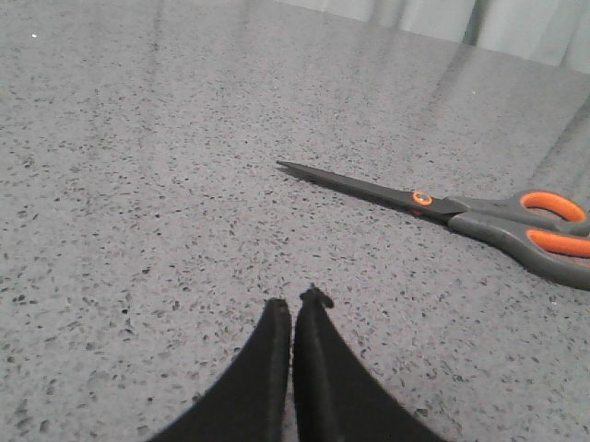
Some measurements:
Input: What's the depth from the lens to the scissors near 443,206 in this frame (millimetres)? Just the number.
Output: 250
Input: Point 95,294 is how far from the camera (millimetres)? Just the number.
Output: 160
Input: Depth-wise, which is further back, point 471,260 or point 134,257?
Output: point 471,260
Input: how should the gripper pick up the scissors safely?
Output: Grip the handles, keep blades closed
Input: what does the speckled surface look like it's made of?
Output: Granite or similar speckled stone
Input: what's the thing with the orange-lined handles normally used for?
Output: It's used for cutting things like paper, string or packaging.
